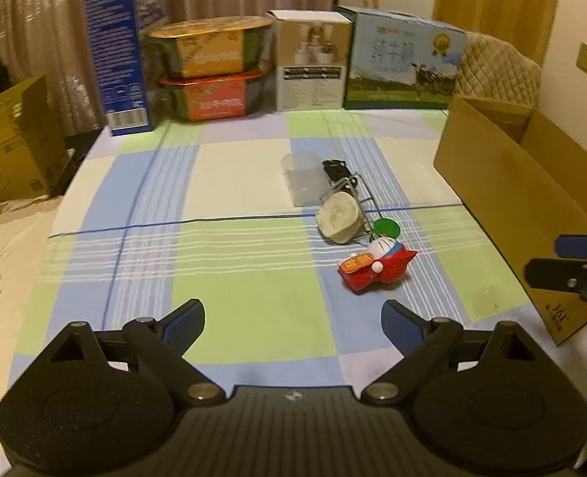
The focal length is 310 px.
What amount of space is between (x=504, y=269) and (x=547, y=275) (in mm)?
207

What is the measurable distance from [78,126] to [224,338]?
67.46 inches

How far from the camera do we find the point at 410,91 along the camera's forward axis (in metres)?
0.555

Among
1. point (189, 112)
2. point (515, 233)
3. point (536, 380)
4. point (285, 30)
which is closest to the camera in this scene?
point (536, 380)

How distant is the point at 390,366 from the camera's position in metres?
0.244

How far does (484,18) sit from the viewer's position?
21.51 inches

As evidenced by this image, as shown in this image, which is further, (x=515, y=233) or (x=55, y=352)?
(x=515, y=233)

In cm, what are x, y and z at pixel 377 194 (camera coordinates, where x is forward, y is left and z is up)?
(39.7, -11.2, 5.9)

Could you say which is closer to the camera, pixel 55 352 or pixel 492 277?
pixel 55 352

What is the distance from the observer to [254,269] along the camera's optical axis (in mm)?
311

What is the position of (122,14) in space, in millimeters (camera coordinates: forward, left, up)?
(318, 262, 338)

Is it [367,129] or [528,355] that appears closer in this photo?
[528,355]

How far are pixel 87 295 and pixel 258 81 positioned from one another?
419mm

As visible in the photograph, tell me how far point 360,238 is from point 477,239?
0.542ft

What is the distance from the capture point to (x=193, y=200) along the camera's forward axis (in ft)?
1.229

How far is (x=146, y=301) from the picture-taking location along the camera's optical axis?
27.6 cm

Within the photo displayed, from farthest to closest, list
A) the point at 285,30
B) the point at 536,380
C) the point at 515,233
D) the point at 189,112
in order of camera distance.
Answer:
1. the point at 189,112
2. the point at 285,30
3. the point at 515,233
4. the point at 536,380

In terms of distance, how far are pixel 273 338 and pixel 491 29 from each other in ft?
3.061

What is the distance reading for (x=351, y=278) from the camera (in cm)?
28.1

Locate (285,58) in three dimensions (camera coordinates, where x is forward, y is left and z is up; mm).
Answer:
(463, 14, 310)

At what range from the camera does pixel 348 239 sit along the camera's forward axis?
1.094ft

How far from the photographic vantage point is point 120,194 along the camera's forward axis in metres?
0.377

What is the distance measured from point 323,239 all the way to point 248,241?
0.276 feet
